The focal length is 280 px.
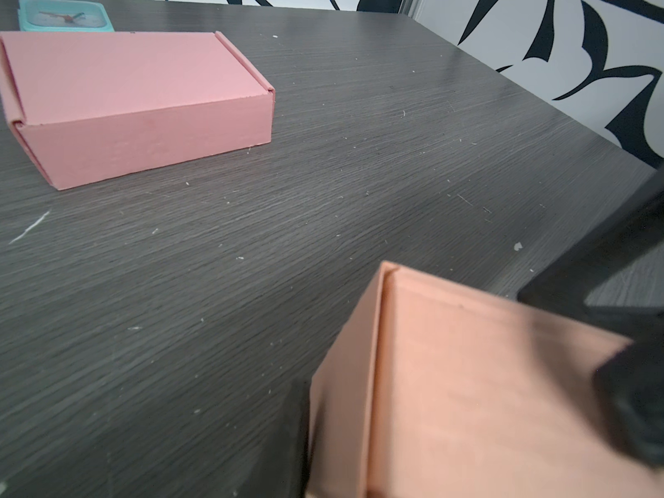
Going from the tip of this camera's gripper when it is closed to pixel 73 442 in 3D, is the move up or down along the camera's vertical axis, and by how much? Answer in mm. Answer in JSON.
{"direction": "down", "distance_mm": 23}

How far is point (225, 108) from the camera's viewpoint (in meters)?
0.195

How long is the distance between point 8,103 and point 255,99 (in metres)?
0.133

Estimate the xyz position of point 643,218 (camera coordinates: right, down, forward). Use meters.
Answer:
(0.077, -0.007, 0.070)

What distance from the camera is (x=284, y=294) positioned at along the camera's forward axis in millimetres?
164

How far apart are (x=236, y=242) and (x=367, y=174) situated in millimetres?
131

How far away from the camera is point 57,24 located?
0.216 meters

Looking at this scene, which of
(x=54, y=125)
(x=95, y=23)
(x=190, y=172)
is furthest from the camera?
(x=95, y=23)

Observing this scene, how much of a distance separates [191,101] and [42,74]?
0.083m

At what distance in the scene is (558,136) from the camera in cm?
40.1

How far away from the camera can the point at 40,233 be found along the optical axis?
0.149 metres

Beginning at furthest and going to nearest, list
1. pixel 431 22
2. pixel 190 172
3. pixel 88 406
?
pixel 431 22, pixel 190 172, pixel 88 406

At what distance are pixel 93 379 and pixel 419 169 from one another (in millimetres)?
272

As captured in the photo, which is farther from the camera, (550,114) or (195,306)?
(550,114)

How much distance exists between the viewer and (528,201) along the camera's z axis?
28.4 centimetres

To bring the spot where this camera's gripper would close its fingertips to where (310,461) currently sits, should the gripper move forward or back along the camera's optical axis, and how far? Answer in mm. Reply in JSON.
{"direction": "back", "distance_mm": 18}

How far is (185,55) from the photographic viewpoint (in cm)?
21.0

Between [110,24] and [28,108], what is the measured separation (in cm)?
15.2

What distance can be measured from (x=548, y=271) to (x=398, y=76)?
0.399m

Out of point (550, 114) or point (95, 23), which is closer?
point (95, 23)

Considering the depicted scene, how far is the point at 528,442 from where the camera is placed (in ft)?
0.160

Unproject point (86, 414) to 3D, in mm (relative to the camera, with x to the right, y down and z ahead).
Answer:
(-100, 63, 114)

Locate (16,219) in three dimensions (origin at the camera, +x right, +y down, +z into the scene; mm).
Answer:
(-175, -15, 150)

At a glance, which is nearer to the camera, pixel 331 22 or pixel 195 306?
pixel 195 306

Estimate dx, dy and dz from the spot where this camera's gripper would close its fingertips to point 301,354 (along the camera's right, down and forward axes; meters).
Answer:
(-0.013, 0.004, 0.052)

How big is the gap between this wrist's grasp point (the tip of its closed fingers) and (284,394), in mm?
48

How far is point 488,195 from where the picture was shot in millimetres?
272
